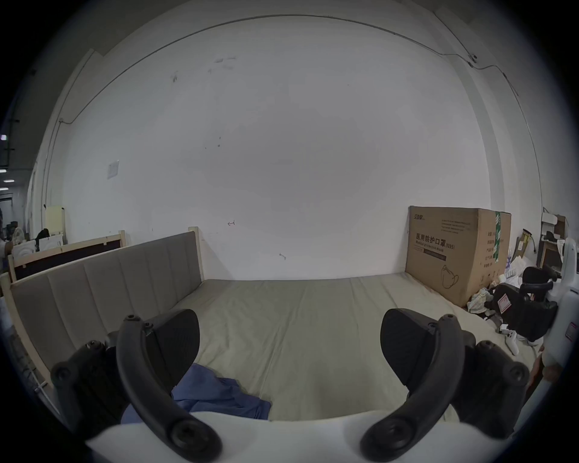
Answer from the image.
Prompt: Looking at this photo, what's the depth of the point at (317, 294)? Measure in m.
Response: approx. 0.876 m

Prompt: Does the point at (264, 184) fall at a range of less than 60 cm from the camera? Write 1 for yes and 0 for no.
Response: 0

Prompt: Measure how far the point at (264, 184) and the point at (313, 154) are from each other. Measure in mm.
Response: approx. 361 mm

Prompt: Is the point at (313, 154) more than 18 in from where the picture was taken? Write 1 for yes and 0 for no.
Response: 1

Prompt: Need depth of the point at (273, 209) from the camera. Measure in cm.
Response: approx. 105.4 cm

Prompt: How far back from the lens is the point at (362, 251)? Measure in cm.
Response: approx. 107.8 cm

